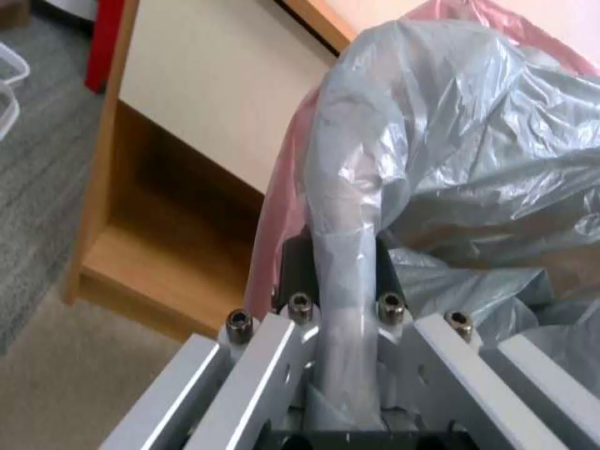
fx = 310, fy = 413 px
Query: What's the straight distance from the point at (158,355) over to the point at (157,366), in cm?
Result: I'd say 1.4 cm.
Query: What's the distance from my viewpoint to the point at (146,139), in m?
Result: 0.521 m.
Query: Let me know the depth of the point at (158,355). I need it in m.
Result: I'd say 0.472 m.
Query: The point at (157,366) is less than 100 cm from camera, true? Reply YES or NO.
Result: YES
